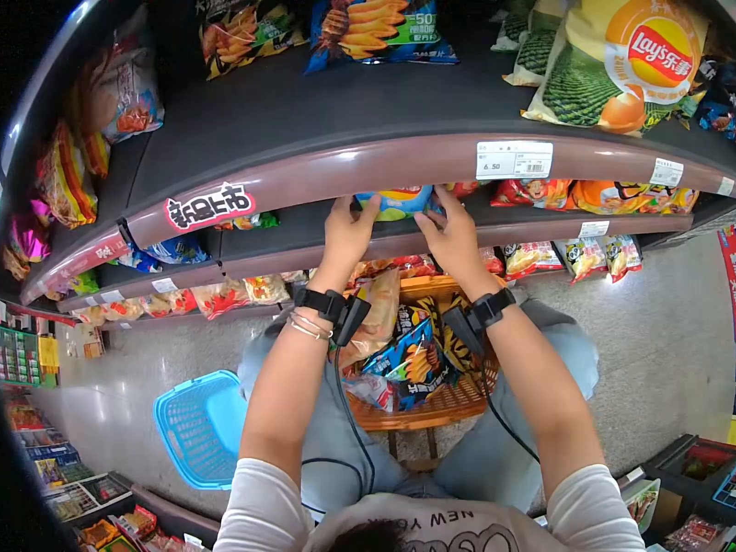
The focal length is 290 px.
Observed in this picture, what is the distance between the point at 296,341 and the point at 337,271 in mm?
95

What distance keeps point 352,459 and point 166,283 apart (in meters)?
0.534

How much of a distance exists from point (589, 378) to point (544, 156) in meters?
0.313

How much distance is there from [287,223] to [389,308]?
240mm

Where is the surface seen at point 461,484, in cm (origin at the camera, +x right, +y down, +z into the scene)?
(14.0, 35.0, 36.2)

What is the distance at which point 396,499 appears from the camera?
0.297m

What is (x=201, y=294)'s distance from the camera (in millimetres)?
705

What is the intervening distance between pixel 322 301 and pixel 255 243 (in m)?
0.263

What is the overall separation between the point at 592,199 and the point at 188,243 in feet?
2.404

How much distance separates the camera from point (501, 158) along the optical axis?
0.712 ft

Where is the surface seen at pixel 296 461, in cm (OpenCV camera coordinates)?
(-8.9, 20.8, 26.6)

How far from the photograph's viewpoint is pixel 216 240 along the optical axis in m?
0.505

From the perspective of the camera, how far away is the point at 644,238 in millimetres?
564

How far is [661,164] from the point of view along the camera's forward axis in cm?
18.1

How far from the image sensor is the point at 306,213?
499mm

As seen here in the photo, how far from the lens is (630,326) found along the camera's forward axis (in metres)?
0.690

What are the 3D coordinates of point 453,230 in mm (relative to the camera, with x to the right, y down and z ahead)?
(106, -57, 342)

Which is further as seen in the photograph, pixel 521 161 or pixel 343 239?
pixel 343 239

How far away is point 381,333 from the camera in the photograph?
1.547 ft
